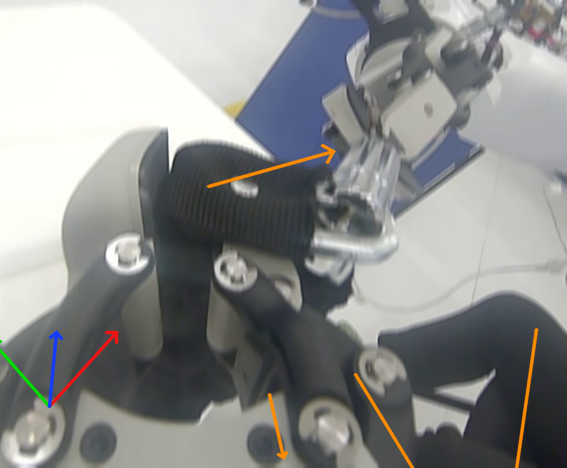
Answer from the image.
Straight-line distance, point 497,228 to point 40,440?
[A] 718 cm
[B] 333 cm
B

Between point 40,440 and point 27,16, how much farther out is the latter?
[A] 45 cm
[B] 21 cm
A

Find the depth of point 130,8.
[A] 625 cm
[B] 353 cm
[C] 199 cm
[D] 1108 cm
C

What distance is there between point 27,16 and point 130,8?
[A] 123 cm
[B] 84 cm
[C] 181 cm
C

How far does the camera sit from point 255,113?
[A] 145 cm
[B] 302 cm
A

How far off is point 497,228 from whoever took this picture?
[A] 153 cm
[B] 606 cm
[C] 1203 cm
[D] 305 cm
D

